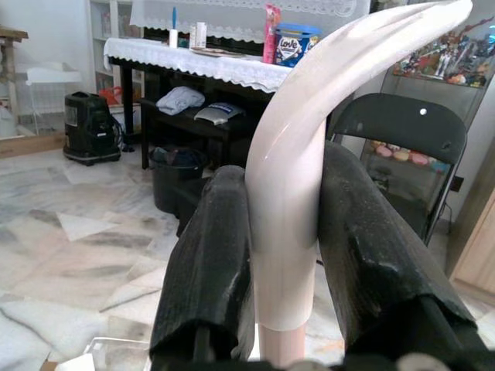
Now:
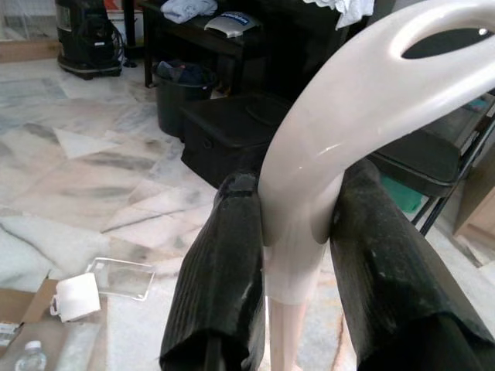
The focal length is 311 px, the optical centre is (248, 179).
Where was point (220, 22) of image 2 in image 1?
[208, 112]
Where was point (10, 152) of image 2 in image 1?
[15, 238]
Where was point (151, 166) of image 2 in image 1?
[148, 243]
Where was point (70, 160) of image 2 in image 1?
[71, 242]
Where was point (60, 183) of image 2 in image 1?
[61, 265]
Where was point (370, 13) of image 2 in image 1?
hidden
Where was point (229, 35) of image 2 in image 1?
[216, 123]
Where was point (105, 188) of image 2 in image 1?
[104, 267]
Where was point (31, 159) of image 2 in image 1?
[34, 244]
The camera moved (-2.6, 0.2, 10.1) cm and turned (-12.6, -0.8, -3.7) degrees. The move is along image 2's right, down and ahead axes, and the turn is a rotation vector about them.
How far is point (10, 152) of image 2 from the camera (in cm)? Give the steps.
Match in image 1: (15, 238)
Lens distortion: small
Corrected for the turn = (15, 238) rotated by (12.6, 0.8, 3.7) degrees = (23, 154)
Shift in x = 23 - 10 = 13 px
Pixels from centre = 23 - 248 = -225 px
Depth = (focal length · move right - pixels from centre · move ahead) / shift = (311 · (-2.6) - (-225) · 10.1) / 13 = (-808.6 - (-2272.5)) / 13 = 1463.9 / 13 = 112.6 cm
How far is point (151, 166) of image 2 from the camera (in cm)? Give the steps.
Match in image 1: (148, 243)
Lens distortion: small
Corrected for the turn = (148, 243) rotated by (12.6, 0.8, 3.7) degrees = (153, 167)
Shift in x = 153 - 151 = 2 px, too small to triangulate
Depth by eye ≈ 123.5 cm
